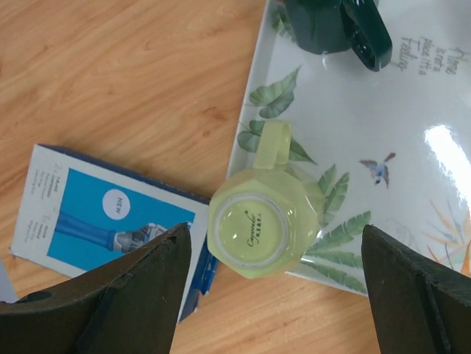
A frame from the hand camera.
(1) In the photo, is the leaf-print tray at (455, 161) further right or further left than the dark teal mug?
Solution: Right
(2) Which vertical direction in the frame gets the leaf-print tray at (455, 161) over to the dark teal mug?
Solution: Up
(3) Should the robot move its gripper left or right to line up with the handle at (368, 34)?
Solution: Right
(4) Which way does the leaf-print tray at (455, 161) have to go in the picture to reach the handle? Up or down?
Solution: Up
